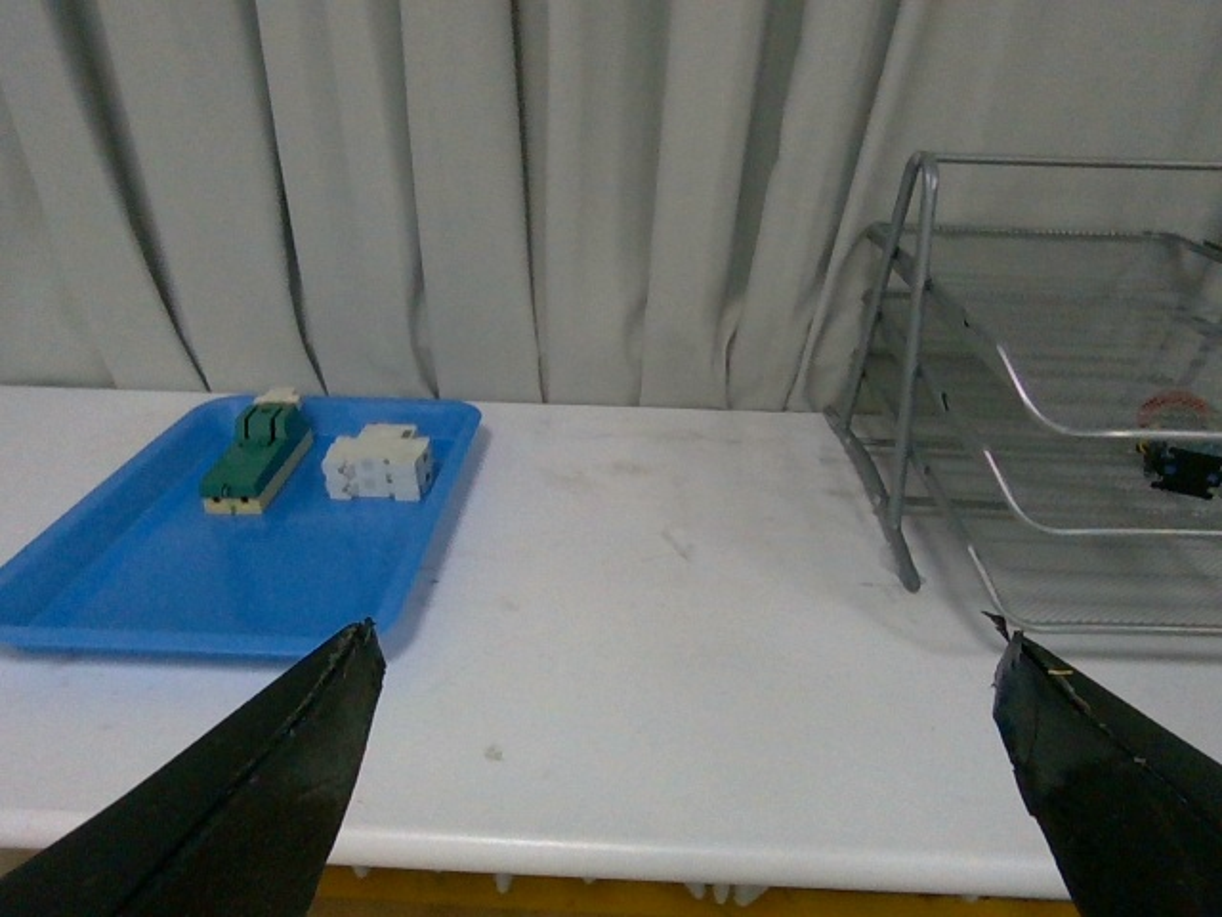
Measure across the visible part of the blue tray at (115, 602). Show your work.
Real size ≈ 26.4 cm
Edges: (55, 525), (435, 531)
Apparent size = √((435 − 55)² + (531 − 525)²) = 380 px
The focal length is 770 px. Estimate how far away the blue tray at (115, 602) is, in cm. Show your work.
Distance = focal length × real size / apparent size = 770 × 26.4 / 380 = 53.5 cm
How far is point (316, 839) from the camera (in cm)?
8.5
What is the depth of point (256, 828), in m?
0.073
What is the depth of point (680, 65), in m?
0.572
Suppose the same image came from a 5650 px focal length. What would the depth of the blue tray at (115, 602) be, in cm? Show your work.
Distance = focal length × real size / apparent size = 5650 × 26.4 / 380 = 392.5 cm
